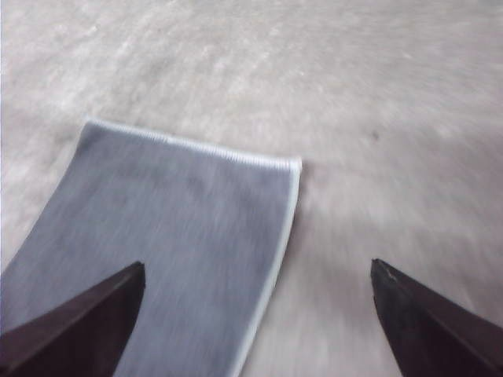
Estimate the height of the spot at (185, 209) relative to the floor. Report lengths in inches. 0.0 inches
